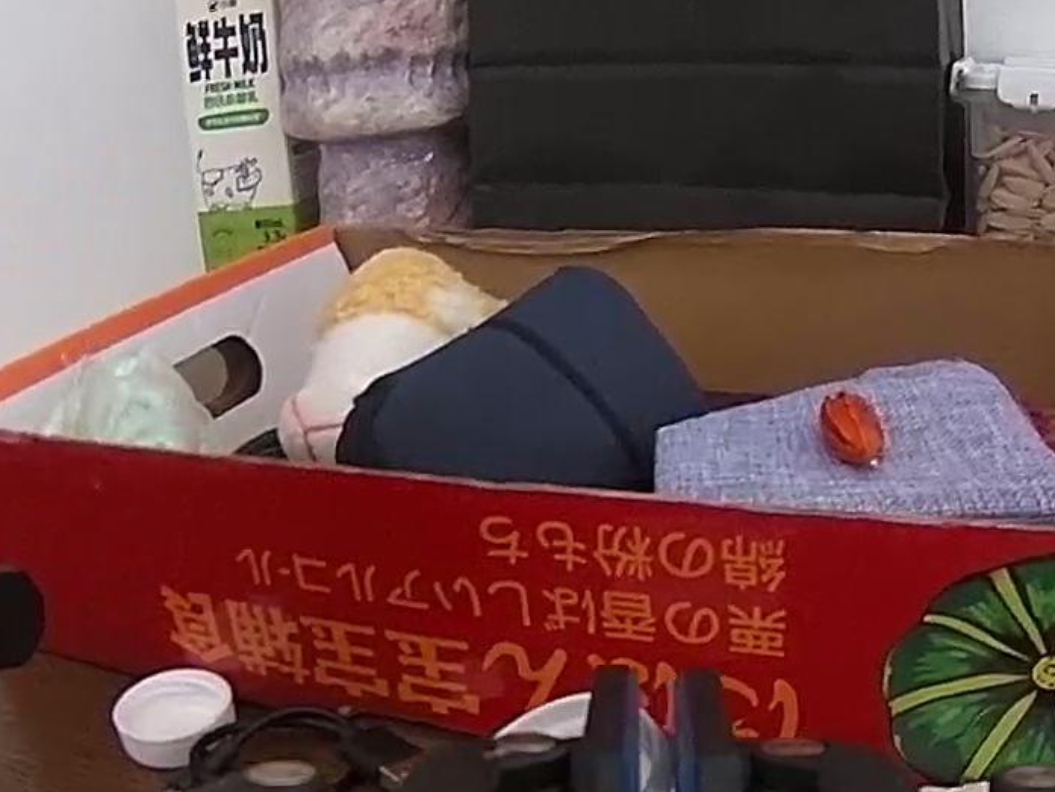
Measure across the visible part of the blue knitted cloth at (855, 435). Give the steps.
Physical size ≈ 9.5 cm
Edge pixels: (665, 427), (1044, 444)
Size in the image = √((1044 - 665)² + (444 - 427)²) = 379 px
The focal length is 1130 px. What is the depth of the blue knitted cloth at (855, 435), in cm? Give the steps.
Distance from the camera = focal length × physical size / size in the image = 1130 × 9.5 / 379 = 28.3 cm
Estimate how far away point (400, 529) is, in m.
0.22
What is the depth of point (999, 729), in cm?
20.0
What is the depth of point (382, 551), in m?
0.23
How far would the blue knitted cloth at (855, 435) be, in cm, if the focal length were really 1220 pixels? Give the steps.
Distance from the camera = focal length × physical size / size in the image = 1220 × 9.5 / 379 = 30.6 cm
